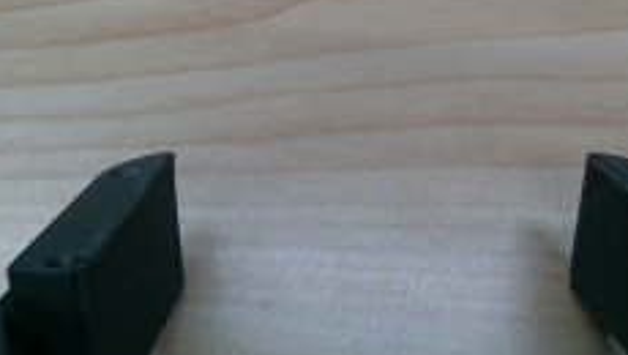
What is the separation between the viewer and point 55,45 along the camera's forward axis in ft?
0.434

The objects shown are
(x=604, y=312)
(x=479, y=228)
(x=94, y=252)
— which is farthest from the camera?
(x=479, y=228)

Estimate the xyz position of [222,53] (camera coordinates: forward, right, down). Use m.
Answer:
(0.131, -0.020, -0.027)

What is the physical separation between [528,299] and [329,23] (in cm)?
7.2

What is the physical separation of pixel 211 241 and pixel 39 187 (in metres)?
0.036

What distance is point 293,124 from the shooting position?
0.122 metres

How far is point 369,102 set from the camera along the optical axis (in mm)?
124

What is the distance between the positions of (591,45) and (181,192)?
9.4 cm

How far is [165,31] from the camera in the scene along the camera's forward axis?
0.134 meters

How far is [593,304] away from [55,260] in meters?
0.083

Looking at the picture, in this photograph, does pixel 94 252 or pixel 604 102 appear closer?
pixel 94 252

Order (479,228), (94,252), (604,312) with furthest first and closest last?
(479,228)
(604,312)
(94,252)

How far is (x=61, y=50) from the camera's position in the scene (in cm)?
13.2

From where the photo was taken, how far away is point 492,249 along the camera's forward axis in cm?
10.9

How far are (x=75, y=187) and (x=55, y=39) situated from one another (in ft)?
0.127

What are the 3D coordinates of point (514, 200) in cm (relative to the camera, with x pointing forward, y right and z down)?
(11.3, 3.9, 0.4)

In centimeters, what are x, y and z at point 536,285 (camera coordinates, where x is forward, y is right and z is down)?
(10.6, 4.0, 1.9)

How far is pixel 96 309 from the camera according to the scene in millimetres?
65

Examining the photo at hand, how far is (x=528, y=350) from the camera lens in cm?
10.1

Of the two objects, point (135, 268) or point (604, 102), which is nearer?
point (135, 268)

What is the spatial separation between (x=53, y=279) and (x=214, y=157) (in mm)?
59

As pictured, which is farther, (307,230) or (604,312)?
(307,230)

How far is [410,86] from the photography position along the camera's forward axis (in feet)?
0.413
